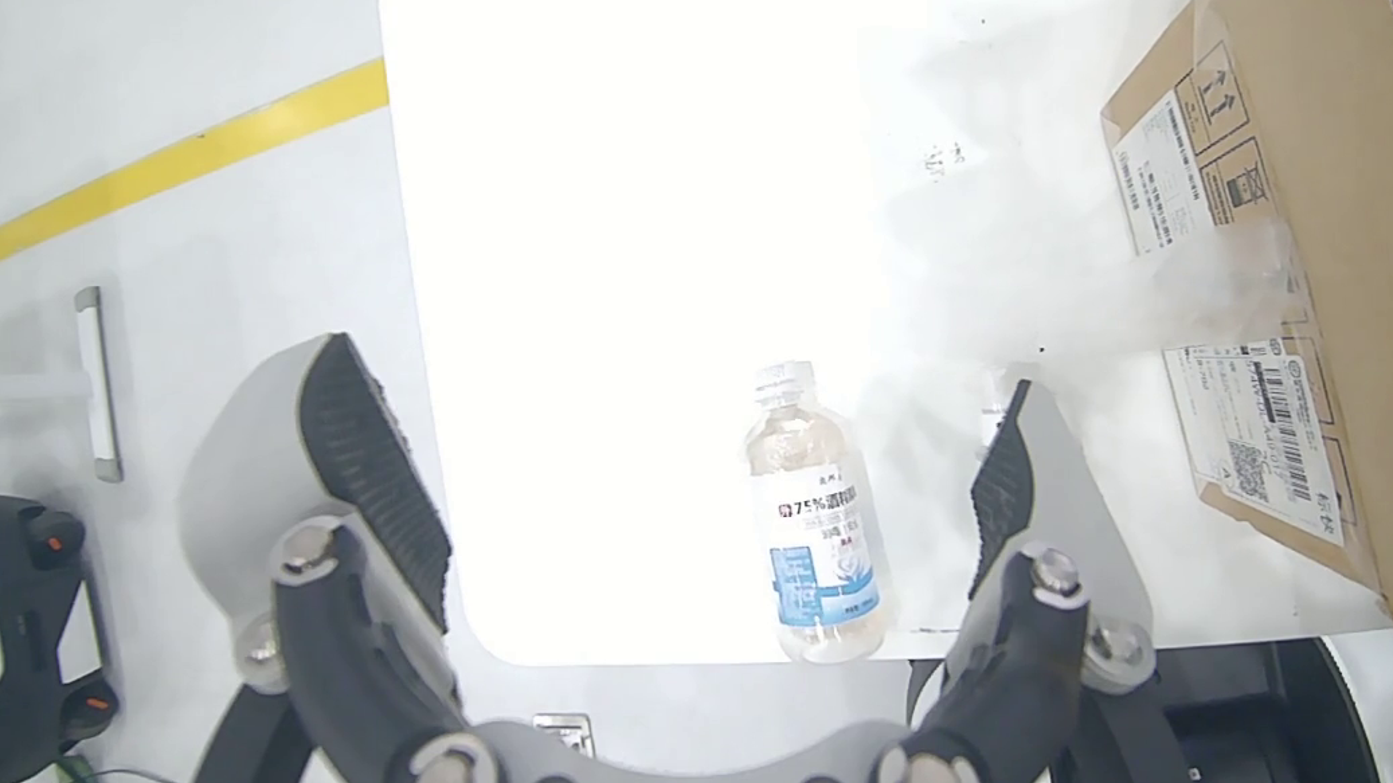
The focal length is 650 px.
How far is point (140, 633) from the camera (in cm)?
150.2
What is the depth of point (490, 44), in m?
0.497
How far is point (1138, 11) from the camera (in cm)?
36.7
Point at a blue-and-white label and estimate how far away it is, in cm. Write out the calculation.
Location: (809, 531)
Edge pixels: (799, 470), (832, 625)
Apparent span = sqrt((832 - 799)**2 + (625 - 470)**2) = 158 px
Actual span ~ 9.0 cm
Distance = focal length * actual span / apparent span = 650 * 9.0 / 158 = 37.0 cm
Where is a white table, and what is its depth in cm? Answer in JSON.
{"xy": [666, 113], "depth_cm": 45.6}
